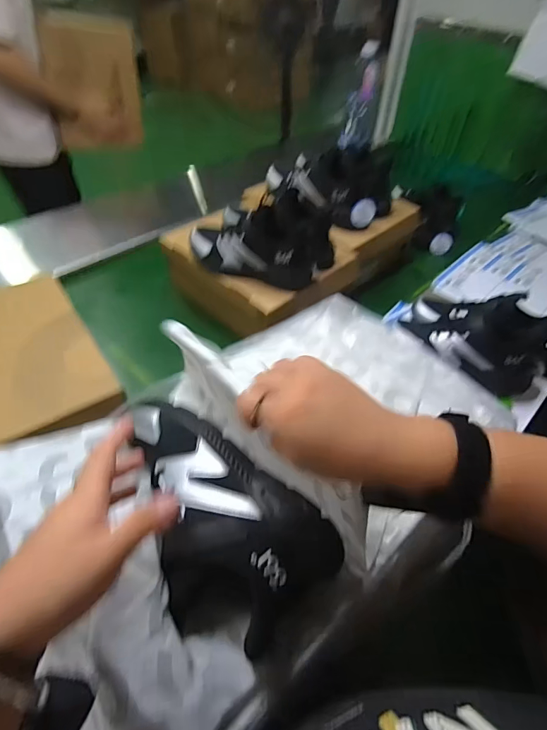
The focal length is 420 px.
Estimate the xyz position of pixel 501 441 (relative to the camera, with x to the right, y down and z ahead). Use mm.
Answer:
(152, 51, 275)

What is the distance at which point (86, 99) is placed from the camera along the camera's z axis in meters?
1.09

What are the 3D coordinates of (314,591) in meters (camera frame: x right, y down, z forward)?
(0.035, 0.192, 0.359)

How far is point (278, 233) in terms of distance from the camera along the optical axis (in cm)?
64.6

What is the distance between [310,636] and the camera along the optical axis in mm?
365

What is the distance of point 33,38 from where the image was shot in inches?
37.66

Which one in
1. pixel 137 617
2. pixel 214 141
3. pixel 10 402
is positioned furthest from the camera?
pixel 214 141

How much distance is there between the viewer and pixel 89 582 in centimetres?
21.3

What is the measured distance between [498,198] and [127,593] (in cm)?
136.3

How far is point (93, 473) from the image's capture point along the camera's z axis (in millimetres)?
255

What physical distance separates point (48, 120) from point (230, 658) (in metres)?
1.27

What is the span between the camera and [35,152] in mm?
1104

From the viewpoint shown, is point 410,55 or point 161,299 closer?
point 161,299

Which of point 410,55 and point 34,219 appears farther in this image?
point 34,219

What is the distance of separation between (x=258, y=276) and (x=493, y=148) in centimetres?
92.2

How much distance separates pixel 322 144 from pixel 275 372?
1.39 meters

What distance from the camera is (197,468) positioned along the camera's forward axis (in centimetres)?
38.6

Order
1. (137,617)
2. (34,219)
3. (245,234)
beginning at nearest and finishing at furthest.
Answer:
(137,617), (245,234), (34,219)

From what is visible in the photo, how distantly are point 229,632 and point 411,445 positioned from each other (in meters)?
0.24

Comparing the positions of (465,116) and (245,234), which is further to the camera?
(465,116)

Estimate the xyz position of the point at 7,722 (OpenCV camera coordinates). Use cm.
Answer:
(-12.0, 16.1, 19.5)

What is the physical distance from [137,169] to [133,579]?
1.58m

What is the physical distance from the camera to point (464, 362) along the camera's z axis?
2.122 ft
